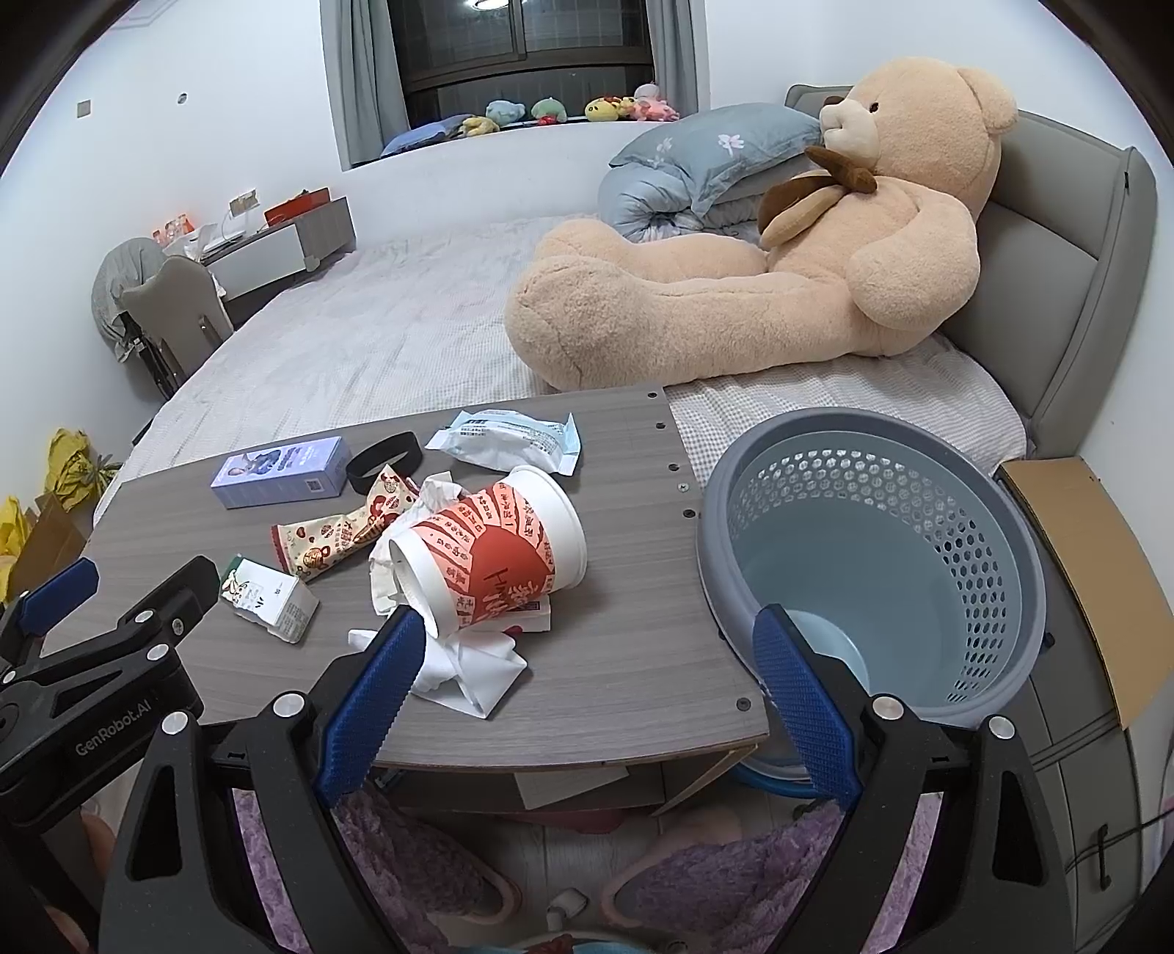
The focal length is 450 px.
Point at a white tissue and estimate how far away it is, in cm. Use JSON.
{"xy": [469, 668], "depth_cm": 20.0}
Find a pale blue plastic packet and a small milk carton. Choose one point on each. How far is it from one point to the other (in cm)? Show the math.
Pale blue plastic packet: at (507, 436), depth ≈ 31.6 cm
Small milk carton: at (271, 599), depth ≈ 23.3 cm
Offset across the image ≈ 18.3 cm
Depth offset = 31.6 - 23.3 = 8.3 cm
Total distance = sqrt(offset across the image^2 + depth offset^2) = sqrt(18.3^2 + 8.3^2) = 20.1 cm
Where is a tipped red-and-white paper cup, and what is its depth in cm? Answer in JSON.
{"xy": [499, 551], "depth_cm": 19.8}
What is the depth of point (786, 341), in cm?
54.6
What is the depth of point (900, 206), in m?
0.488
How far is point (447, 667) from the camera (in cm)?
20.2
